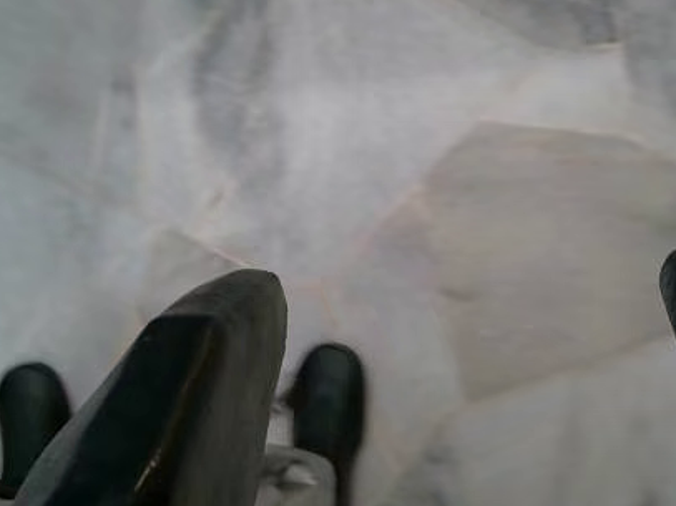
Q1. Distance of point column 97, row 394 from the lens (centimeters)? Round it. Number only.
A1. 7

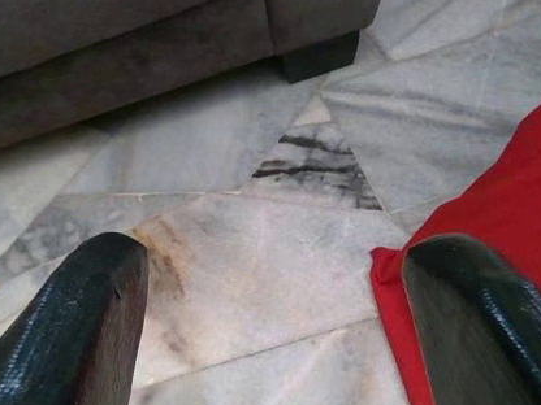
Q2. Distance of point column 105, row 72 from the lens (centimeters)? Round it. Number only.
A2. 79

